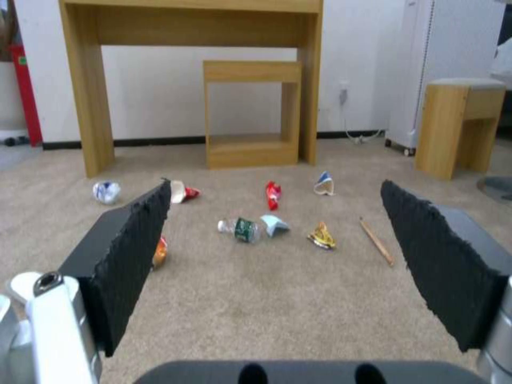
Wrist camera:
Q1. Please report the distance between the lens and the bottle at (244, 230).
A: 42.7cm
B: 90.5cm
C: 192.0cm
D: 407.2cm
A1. B

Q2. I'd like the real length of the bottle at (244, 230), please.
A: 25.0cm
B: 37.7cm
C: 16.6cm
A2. C

